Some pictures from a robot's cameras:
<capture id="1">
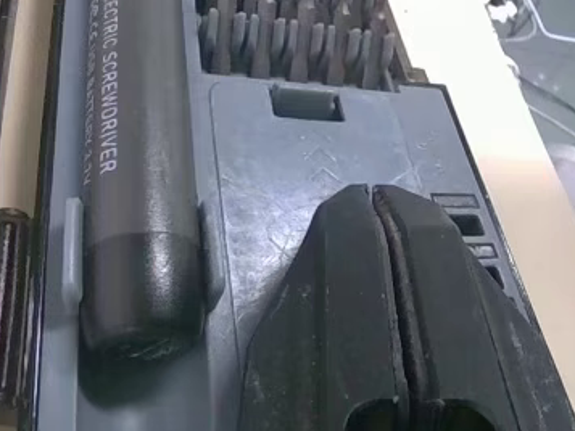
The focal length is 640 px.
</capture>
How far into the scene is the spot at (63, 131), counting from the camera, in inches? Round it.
4 inches

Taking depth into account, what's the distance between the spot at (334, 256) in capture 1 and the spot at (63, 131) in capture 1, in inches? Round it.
2 inches

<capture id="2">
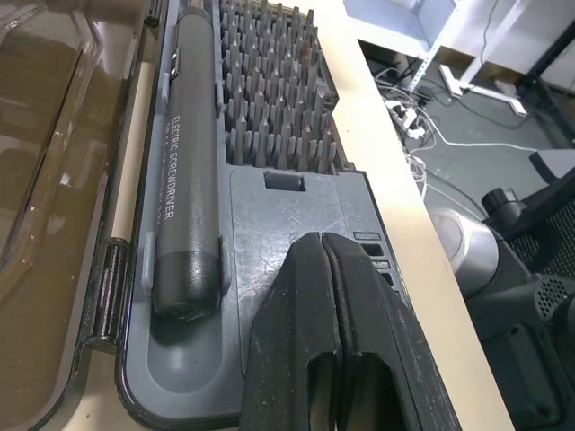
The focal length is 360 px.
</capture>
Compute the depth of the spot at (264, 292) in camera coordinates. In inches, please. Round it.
4 inches

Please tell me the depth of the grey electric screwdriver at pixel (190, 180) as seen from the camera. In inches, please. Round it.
4 inches

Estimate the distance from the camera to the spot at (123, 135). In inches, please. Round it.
5 inches

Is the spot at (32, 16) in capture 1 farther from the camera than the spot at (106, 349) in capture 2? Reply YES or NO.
YES

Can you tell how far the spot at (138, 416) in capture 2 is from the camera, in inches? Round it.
3 inches

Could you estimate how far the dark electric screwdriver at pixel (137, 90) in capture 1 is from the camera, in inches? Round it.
4 inches

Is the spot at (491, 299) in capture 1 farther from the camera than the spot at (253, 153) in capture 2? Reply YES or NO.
NO

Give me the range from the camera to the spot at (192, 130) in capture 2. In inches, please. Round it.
4 inches

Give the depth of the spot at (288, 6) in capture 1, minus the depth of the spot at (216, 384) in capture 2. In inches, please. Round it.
2 inches

